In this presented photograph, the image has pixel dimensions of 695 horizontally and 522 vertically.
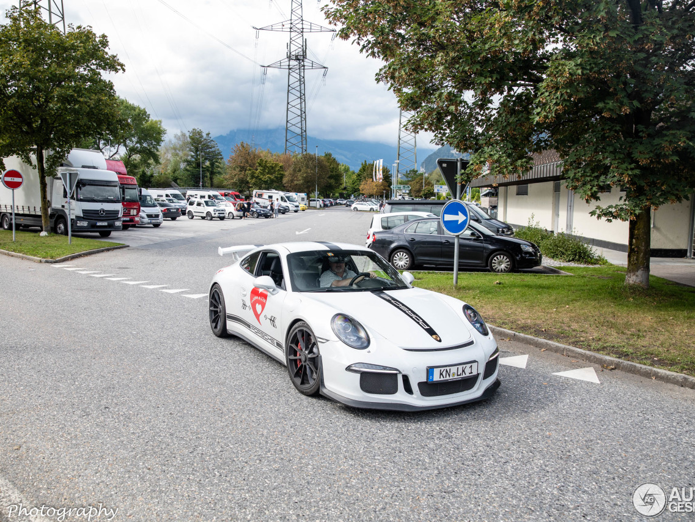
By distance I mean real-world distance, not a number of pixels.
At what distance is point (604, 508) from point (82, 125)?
66.7 ft

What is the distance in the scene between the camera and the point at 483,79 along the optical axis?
750 cm

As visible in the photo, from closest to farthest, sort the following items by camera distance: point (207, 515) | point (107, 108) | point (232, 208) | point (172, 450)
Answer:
point (207, 515), point (172, 450), point (107, 108), point (232, 208)

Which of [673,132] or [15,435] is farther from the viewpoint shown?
[673,132]

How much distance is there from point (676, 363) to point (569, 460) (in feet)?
9.84

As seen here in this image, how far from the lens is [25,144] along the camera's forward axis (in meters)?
18.1

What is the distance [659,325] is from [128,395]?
685 centimetres

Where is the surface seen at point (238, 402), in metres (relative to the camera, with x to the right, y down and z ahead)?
(-0.95, 1.23, 4.35)

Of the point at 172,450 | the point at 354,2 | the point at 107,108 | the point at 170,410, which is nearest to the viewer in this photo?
the point at 172,450

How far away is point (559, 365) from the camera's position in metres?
5.81

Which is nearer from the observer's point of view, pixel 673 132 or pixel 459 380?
pixel 459 380

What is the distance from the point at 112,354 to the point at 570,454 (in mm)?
4717

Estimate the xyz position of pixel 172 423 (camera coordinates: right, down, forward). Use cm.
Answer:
(-136, 126, 387)

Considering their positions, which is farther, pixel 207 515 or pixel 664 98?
pixel 664 98

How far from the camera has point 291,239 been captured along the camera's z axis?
2258 centimetres

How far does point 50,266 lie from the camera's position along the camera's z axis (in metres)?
13.5

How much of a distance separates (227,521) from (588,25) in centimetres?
695

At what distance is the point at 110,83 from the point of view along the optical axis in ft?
63.8

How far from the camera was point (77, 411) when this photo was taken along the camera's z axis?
4.02m

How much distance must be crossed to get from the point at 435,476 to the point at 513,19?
6.13 meters

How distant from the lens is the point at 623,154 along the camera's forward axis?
271 inches

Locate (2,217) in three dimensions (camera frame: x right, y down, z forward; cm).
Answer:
(-1645, -206, 2341)

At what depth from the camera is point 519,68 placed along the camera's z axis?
805 cm
